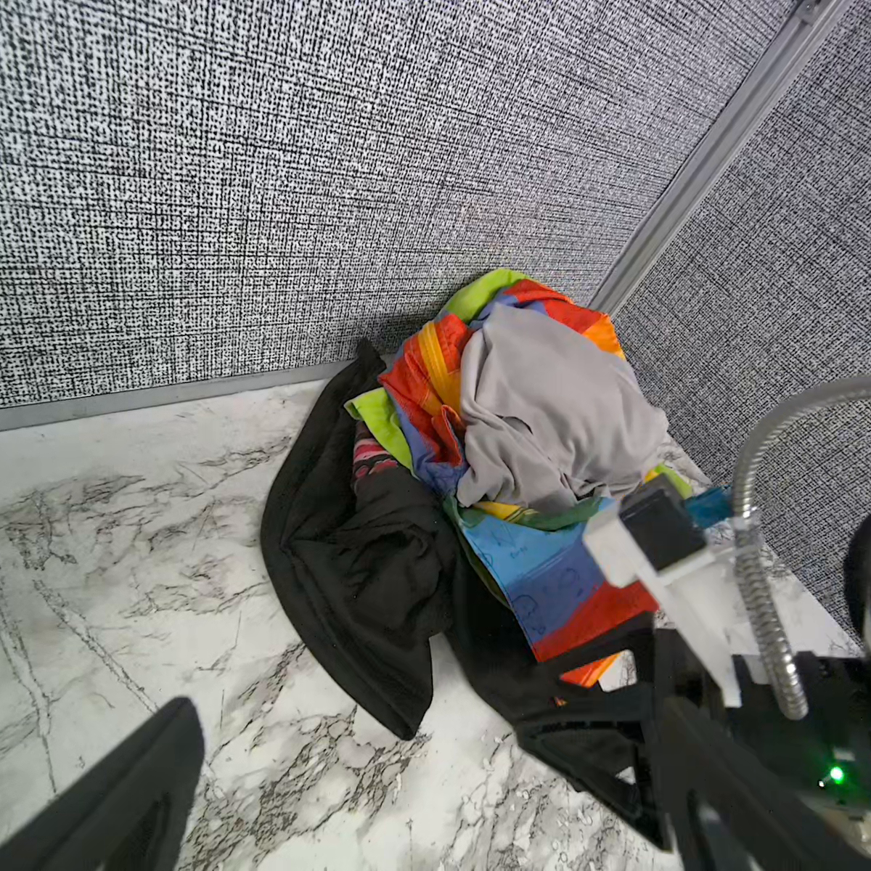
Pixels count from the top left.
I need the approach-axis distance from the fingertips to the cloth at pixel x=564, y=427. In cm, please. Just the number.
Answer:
28.6
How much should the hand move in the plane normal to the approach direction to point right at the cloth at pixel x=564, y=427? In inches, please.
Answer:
4.4 to the right, 2.8 down
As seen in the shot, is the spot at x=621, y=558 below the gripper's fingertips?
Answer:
no
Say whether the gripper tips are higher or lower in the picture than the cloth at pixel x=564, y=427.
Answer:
lower
